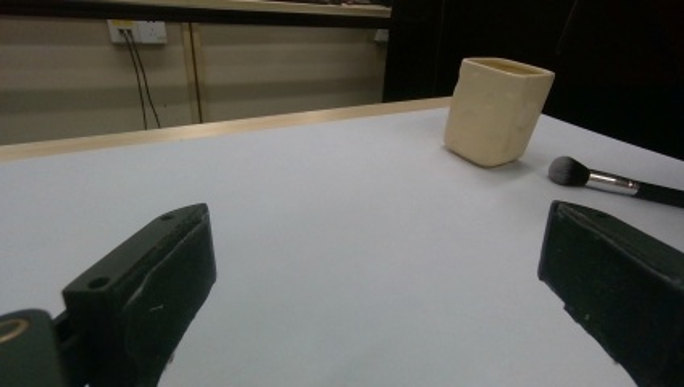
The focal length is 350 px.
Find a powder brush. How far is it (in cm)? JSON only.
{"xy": [618, 184], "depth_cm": 37.5}
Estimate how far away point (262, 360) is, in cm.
18.0
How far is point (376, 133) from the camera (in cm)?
46.5
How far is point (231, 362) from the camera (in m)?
0.18
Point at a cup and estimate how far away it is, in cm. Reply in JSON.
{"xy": [497, 110], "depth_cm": 36.8}
